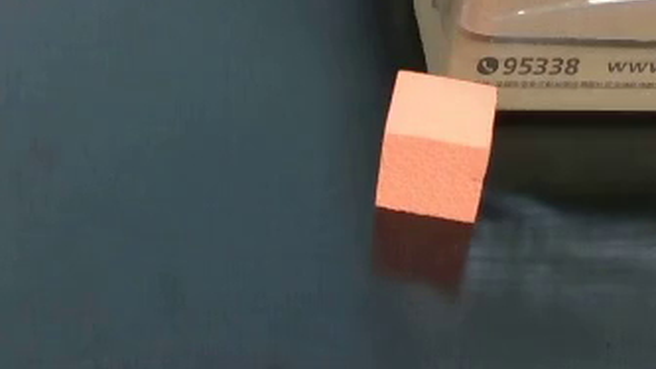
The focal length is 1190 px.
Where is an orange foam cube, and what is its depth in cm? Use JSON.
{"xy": [438, 133], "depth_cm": 41.7}
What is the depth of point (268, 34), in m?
0.511
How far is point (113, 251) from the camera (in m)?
0.407
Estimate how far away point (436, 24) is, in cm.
48.5
